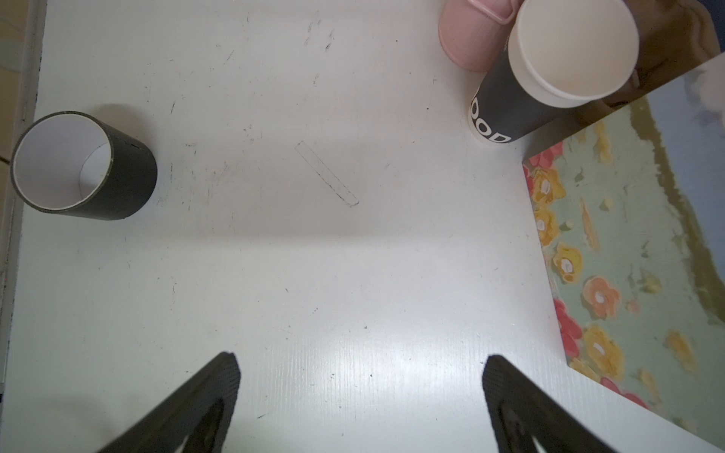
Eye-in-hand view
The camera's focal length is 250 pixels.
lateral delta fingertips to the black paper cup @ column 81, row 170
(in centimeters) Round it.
left 29 cm

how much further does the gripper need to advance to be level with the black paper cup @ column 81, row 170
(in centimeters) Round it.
21 cm

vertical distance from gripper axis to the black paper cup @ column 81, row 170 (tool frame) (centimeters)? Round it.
up 2 cm

